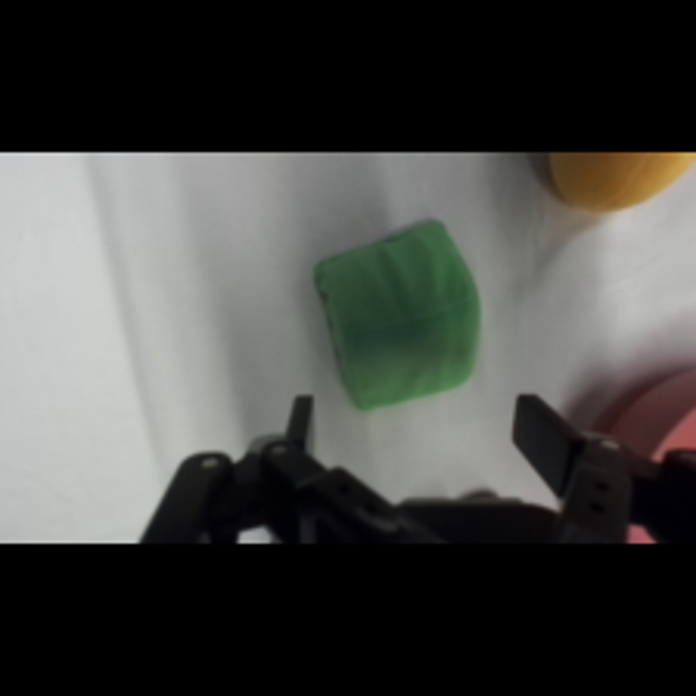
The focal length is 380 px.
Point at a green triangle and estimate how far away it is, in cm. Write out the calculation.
Position in the image: (399, 312)
Endpoints: (383, 239), (424, 392)
Size in the image = sqrt((424 - 383)^2 + (392 - 239)^2) = 158 px
Physical size ≈ 9.0 cm
Depth = focal length * physical size / size in the image = 380 * 9.0 / 158 = 21.6 cm
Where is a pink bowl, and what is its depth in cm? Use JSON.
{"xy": [672, 436], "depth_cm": 18.7}
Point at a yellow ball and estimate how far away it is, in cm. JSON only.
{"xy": [622, 175], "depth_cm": 17.9}
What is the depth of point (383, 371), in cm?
20.3
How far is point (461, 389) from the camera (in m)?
0.24
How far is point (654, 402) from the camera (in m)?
0.22
